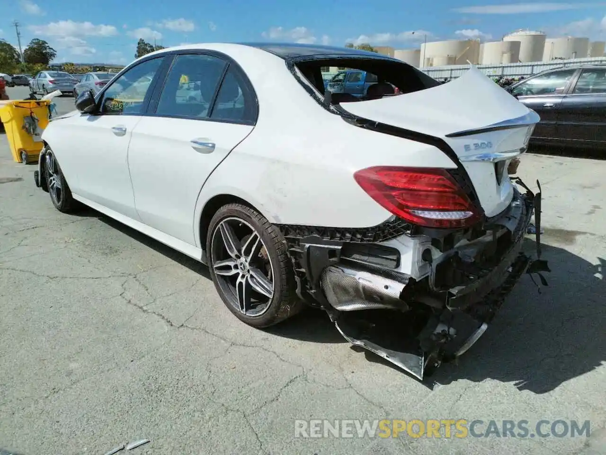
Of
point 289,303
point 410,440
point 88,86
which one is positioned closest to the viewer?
point 410,440

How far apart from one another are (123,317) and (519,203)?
9.04 feet

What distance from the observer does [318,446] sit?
6.95 ft

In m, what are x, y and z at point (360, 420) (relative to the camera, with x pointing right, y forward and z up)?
(0.28, 2.27, -0.94)

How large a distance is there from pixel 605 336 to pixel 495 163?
1.45 m

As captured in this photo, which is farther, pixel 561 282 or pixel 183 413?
pixel 561 282

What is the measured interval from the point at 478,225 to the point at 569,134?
7.62 metres

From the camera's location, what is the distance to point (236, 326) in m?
3.09

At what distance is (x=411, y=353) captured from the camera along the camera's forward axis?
8.18ft

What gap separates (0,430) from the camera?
219 cm

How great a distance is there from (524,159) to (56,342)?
840 cm

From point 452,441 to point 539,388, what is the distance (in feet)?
2.18

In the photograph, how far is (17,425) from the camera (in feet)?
7.28

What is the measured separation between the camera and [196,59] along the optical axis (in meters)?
3.39

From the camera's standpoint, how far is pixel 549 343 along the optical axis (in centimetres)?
288

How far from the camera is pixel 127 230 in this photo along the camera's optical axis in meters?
4.91

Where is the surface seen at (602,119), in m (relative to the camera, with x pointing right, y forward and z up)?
(5.20, 8.07, 1.87)

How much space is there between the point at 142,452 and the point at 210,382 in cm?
54

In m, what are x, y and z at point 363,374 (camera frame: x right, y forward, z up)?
(0.34, 2.60, -0.82)

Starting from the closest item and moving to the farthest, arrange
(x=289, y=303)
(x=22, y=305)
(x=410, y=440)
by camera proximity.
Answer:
1. (x=410, y=440)
2. (x=289, y=303)
3. (x=22, y=305)

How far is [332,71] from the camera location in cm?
351

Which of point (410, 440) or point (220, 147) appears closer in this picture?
point (410, 440)

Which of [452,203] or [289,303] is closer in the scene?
[452,203]
